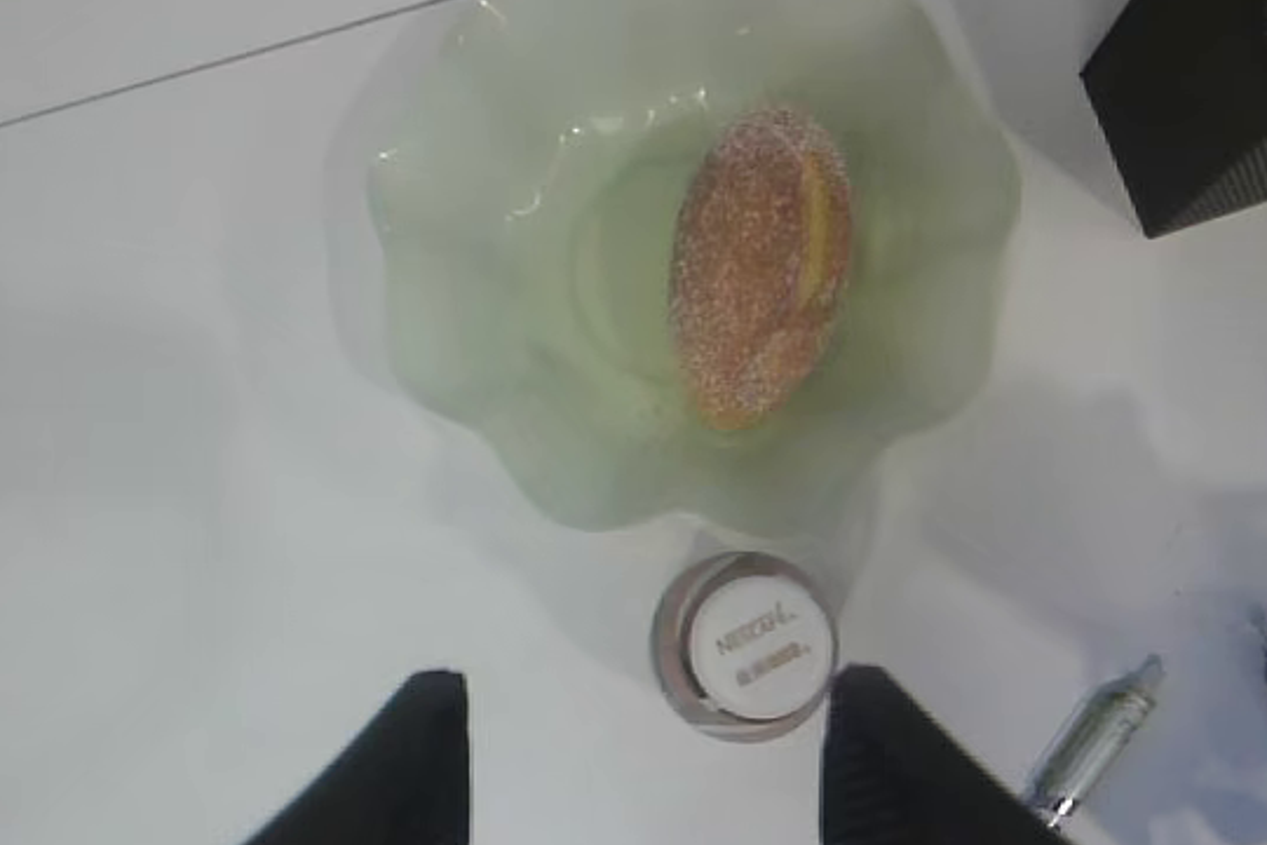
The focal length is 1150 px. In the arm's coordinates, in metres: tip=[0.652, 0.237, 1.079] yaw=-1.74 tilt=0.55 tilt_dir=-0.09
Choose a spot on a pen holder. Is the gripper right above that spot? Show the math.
Pen holder: at (1247, 78)
Where the gripper would land: (666, 690)
Gap right in the image ≈ 0.171 m
Gap up in the image ≈ 0.179 m
Image right, in the arm's axes = (cos(yaw), sin(yaw)) = (cos(-1.74), sin(-1.74)) = (-0.168, -0.986)
Image up, in the arm's axes = (-sin(yaw), cos(yaw)) = (0.986, -0.168)
Move = gap right * image right + gap up * image up = 0.171 * (-0.168, -0.986) + 0.179 * (0.986, -0.168) = (0.148, -0.199) m
Target = tip + move = (0.652, 0.237) + (0.148, -0.199) = (0.800, 0.038) m
Distance to move = sqrt(0.148^2 + (-0.199)^2) = 0.248 m
Lined up (within 0.02 m)? 0.248 >= 0.02, so no
